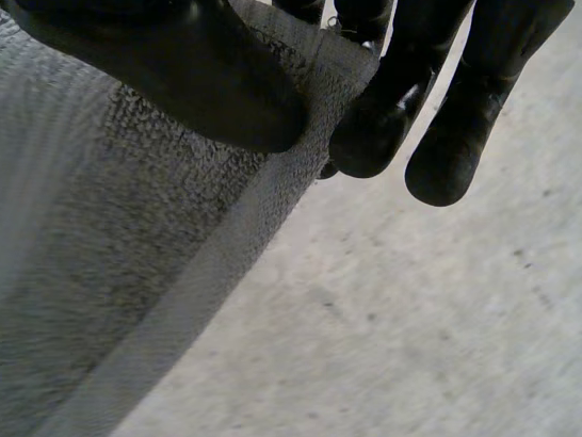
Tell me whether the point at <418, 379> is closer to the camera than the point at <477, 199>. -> Yes
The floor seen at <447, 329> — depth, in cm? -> 59.3
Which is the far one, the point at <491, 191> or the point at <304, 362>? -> point at <491, 191>
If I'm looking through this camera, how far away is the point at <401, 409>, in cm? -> 55.4
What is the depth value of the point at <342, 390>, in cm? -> 55.7
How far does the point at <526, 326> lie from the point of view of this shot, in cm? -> 60.2
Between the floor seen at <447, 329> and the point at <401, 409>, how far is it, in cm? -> 12.8
